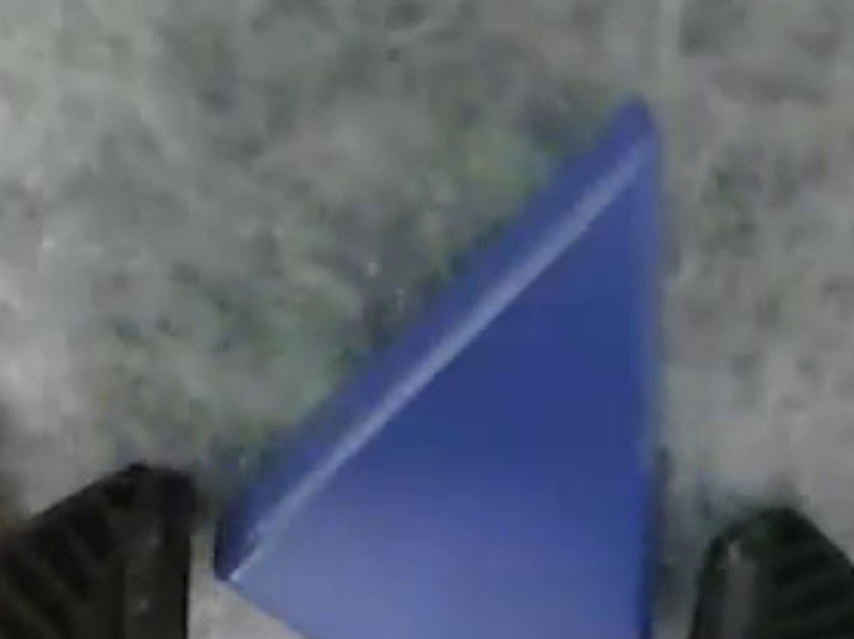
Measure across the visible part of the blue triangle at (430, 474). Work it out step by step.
True span ~ 3.4 cm
Edge pixels: (266, 471), (655, 480)
Apparent span = sqrt((655 - 266)**2 + (480 - 471)**2) = 389 px
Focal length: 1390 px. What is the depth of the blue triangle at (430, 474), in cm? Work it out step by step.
Depth = focal length * true span / apparent span = 1390 * 3.4 / 389 = 12.1 cm
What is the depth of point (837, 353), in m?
0.12
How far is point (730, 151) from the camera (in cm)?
11.5
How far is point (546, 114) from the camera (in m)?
0.12
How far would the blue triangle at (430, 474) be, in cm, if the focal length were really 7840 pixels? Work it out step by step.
Depth = focal length * true span / apparent span = 7840 * 3.4 / 389 = 68.5 cm
